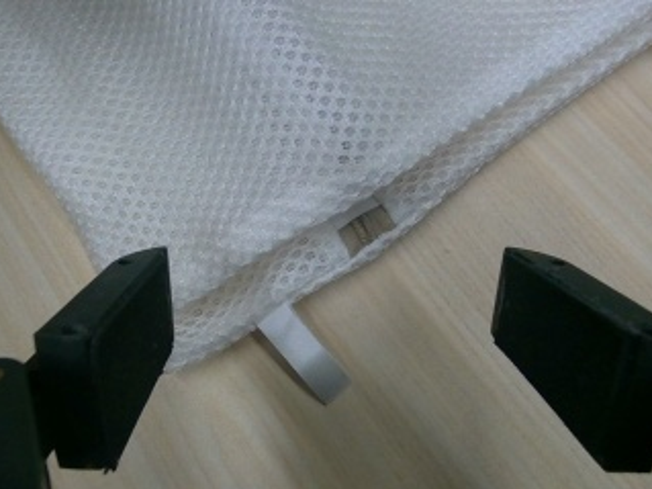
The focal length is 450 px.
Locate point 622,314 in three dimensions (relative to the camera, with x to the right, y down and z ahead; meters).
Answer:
(0.043, 0.010, 0.067)

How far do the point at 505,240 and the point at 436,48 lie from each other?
2.53 inches

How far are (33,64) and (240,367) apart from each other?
0.13 m

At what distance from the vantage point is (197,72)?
0.14 m

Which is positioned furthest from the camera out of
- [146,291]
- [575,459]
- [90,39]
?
[90,39]

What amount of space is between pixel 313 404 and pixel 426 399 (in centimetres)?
3.2

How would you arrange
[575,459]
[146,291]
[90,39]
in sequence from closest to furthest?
[146,291] → [575,459] → [90,39]

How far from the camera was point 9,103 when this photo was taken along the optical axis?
0.14 meters

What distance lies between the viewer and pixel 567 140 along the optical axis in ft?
0.46

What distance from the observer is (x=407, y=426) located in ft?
0.42

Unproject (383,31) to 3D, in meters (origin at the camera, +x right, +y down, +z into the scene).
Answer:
(0.018, -0.068, 0.143)

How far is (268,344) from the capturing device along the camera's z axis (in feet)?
0.44

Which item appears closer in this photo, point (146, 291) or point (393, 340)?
point (146, 291)

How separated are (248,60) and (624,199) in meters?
0.12

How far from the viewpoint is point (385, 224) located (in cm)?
13.4

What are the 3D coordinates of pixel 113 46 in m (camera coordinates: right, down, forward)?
(-0.073, -0.068, 0.146)

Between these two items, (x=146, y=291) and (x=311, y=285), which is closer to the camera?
(x=146, y=291)

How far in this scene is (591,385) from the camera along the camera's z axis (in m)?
0.07

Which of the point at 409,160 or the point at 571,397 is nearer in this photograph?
the point at 571,397

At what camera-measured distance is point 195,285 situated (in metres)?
0.12

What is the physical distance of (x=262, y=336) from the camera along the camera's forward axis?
134 mm

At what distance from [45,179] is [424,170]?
0.12 m
